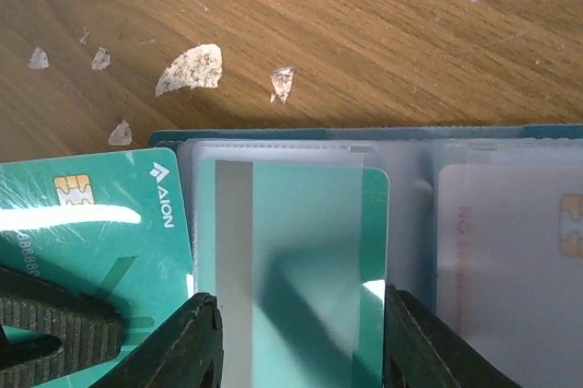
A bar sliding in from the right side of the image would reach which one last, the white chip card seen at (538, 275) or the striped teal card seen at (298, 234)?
the striped teal card
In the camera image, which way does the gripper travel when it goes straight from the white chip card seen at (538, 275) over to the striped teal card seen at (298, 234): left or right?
left
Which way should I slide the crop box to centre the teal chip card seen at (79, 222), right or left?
left
